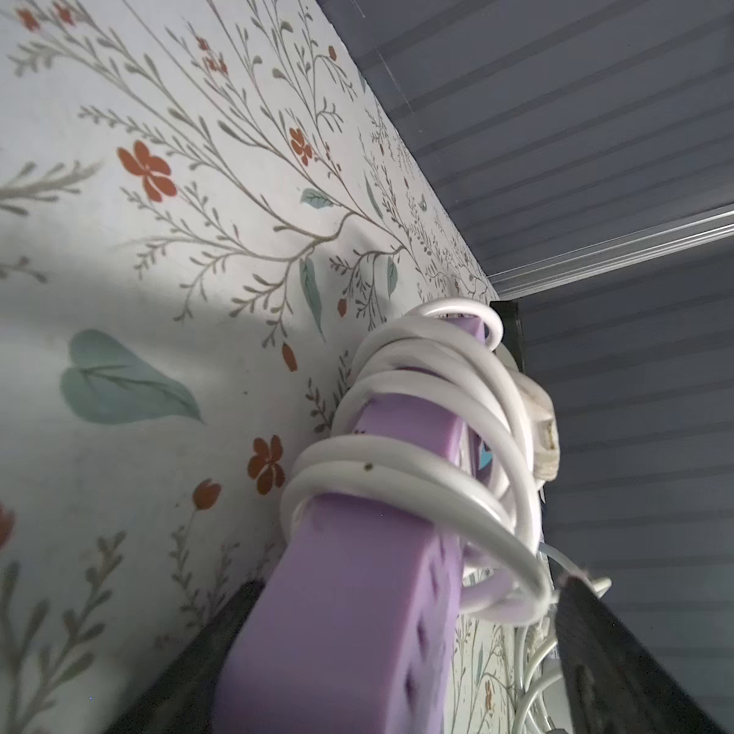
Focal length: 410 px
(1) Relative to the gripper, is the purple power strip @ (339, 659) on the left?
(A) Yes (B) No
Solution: A
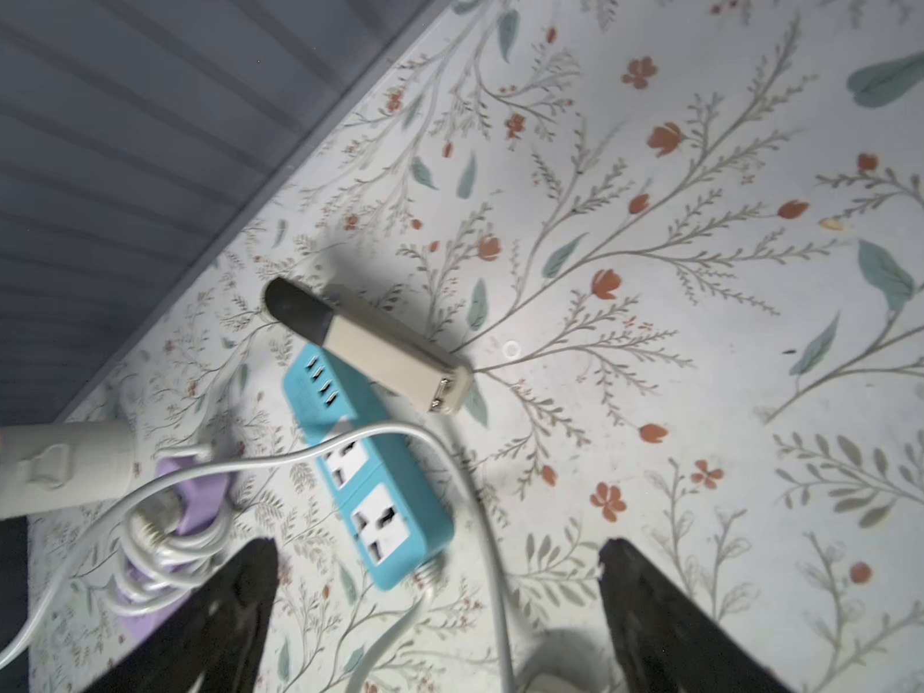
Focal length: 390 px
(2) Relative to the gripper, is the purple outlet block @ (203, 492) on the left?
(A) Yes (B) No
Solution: A
